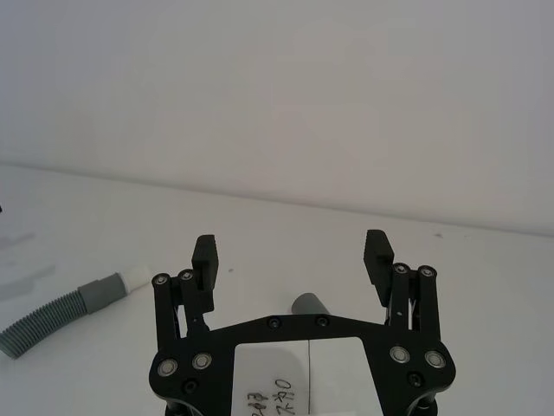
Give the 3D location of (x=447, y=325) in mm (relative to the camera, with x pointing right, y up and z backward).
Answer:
(164, -114, -327)

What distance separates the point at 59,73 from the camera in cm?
46.5

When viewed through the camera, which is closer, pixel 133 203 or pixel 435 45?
pixel 435 45

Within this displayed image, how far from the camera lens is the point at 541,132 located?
1.307 ft

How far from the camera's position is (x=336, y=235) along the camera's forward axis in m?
0.435

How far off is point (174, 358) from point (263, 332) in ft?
0.101

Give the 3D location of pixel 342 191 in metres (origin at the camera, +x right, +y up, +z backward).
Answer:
(0.090, 0.024, -0.483)

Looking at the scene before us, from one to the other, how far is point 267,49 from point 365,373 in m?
0.384

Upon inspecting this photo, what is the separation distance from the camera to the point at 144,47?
1.412 feet

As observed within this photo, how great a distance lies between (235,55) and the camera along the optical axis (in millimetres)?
414

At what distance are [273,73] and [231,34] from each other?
67 mm

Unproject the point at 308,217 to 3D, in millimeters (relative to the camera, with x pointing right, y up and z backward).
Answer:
(41, -12, -467)

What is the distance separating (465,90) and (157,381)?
42.7cm

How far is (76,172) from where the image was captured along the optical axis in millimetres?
553

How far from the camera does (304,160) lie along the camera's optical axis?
0.472 meters

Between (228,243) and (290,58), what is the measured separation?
234 mm

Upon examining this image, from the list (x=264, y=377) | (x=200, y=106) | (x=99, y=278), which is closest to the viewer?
(x=264, y=377)

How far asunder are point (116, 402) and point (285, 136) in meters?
0.343

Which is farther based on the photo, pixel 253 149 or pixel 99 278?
pixel 253 149

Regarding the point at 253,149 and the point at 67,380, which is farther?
the point at 253,149

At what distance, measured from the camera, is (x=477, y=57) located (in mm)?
372

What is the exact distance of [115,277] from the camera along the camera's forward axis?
32.8 cm

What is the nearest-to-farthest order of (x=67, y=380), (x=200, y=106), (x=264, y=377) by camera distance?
(x=264, y=377) < (x=67, y=380) < (x=200, y=106)
